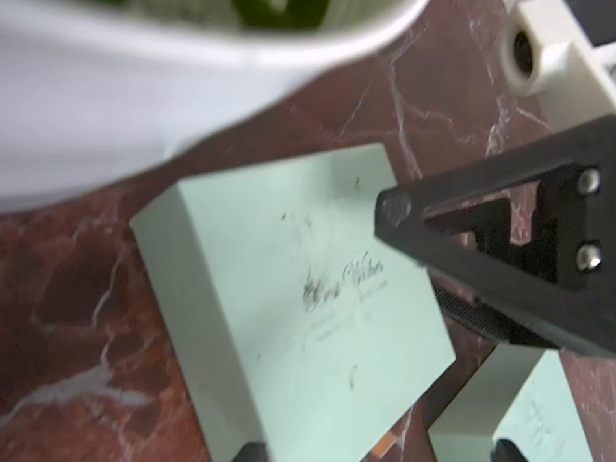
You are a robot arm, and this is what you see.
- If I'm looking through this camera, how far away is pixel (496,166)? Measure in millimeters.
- The camera is 128 millimeters from pixel (496,166).
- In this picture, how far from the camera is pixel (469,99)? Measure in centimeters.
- That's 32.2 centimeters.
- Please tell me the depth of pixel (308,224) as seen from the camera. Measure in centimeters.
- The camera is 14.5 centimeters from pixel (308,224).
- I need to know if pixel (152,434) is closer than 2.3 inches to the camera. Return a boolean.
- False
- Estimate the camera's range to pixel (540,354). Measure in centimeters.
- Looks like 23.2 centimeters.
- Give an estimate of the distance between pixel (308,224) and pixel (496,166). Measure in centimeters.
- About 6.3 centimeters, straight-line.
